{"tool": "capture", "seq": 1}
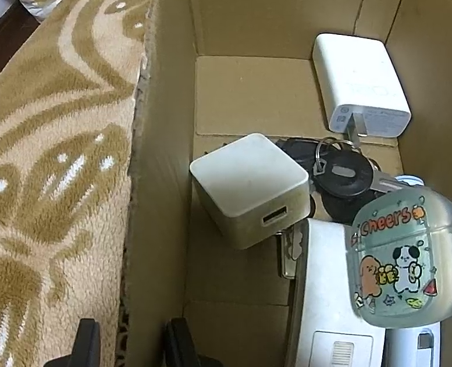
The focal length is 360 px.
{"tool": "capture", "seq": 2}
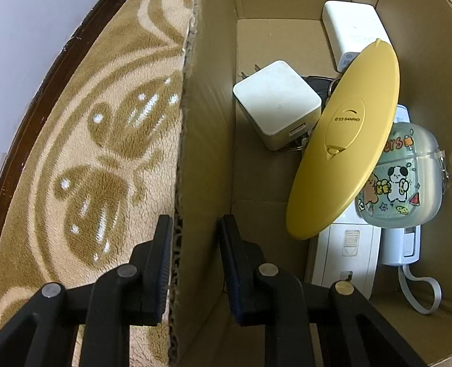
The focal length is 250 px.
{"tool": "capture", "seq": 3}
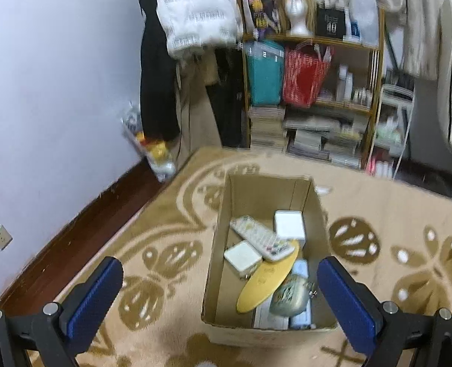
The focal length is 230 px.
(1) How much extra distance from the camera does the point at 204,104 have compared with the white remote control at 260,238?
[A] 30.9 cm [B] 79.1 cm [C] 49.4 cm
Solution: B
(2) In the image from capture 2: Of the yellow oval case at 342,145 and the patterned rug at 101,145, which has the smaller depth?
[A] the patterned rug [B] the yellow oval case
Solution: B
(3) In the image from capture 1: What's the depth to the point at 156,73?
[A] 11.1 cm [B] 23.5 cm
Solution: A
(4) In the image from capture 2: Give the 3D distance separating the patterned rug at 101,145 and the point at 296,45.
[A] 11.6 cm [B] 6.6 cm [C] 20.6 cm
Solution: C
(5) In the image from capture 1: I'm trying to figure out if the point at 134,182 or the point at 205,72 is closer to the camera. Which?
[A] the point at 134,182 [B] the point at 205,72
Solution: A
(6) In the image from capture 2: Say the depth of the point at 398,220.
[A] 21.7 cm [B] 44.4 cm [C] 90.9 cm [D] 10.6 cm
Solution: D
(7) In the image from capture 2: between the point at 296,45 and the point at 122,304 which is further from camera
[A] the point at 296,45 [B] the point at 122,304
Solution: A
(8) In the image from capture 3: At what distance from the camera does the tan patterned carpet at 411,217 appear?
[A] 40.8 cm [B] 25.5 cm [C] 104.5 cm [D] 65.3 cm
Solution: A
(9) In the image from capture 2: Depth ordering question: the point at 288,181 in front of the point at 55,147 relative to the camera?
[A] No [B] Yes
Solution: B
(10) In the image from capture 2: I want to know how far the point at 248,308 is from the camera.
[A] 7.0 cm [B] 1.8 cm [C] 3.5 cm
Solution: A
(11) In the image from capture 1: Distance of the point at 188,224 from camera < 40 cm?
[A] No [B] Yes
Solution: B
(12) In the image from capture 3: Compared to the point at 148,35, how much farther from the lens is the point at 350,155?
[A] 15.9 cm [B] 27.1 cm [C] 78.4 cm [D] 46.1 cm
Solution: B
